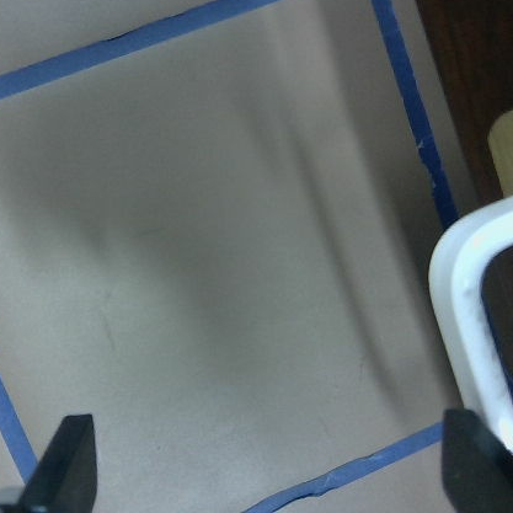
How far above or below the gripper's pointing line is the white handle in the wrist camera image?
Up by 5.7 cm.
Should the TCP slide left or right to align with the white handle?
Right.
